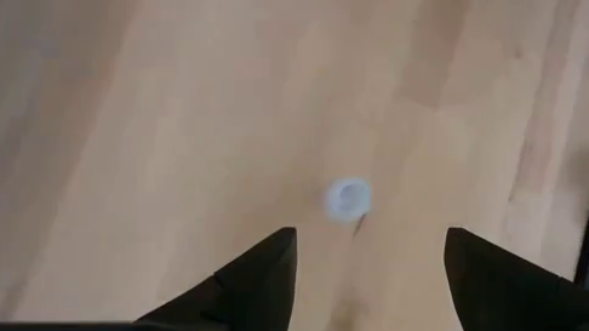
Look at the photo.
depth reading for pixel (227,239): 33.8 centimeters
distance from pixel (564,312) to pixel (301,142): 29.9 centimeters
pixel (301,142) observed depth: 35.2 centimeters
